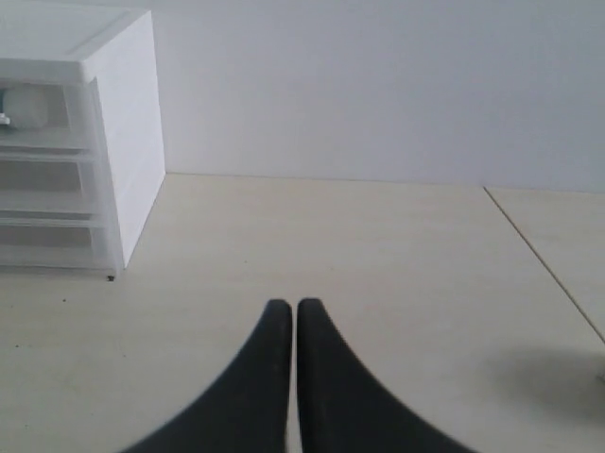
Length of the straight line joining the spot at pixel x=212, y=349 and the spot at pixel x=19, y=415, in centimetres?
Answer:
15.8 centimetres
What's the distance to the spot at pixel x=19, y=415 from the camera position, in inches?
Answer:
14.6 inches
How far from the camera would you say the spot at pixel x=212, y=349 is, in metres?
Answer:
0.438 metres
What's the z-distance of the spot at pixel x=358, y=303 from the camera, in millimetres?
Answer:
505 millimetres
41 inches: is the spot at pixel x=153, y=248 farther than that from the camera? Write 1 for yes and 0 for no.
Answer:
0
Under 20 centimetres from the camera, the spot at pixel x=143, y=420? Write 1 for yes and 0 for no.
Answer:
0
